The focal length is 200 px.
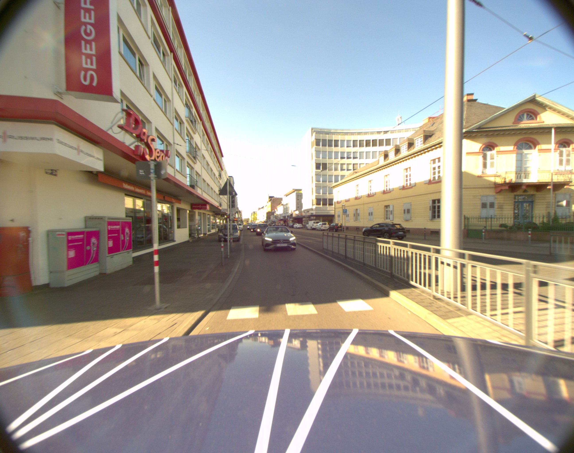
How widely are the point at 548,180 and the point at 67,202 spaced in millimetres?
29859

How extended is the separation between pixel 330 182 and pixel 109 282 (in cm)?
5401

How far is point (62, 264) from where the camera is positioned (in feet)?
15.7

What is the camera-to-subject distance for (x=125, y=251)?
6.98m

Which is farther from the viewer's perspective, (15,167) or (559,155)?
(559,155)

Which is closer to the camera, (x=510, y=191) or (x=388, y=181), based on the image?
(x=510, y=191)

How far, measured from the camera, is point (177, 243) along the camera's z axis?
45.7 ft

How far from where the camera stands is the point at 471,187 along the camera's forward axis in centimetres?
1717

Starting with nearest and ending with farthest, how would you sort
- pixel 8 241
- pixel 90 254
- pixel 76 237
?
pixel 8 241, pixel 76 237, pixel 90 254

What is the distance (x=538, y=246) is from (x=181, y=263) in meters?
20.0

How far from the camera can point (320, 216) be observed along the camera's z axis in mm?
62253

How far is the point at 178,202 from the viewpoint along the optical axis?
1315cm

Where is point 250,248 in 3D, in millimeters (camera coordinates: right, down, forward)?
(-2592, 1328, 13782)

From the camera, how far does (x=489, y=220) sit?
17189mm

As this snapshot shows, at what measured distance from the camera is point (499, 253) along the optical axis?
10222 millimetres

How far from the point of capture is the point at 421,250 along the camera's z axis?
36.7 feet

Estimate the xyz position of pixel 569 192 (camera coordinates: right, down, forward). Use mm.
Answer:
(23099, -2937, 16557)

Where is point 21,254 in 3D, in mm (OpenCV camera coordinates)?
(-5764, 560, 4351)

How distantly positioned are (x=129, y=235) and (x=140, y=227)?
2989 millimetres

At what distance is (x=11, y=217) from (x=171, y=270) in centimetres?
380

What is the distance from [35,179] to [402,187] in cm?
2769

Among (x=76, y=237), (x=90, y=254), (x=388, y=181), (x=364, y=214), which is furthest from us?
(x=364, y=214)

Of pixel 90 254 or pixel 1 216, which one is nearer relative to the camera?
pixel 1 216
